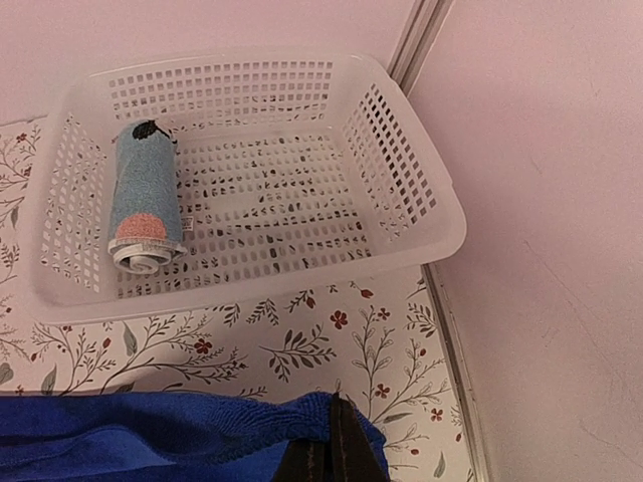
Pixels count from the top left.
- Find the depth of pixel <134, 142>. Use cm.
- roughly 27.1 centimeters
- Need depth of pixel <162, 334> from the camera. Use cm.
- roughly 27.4 centimeters
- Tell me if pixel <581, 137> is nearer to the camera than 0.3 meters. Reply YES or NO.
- YES
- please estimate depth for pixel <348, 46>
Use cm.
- roughly 39.3 centimeters
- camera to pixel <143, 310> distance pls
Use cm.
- roughly 18.3 centimeters
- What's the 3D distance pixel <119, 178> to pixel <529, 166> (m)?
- roughly 0.369 meters
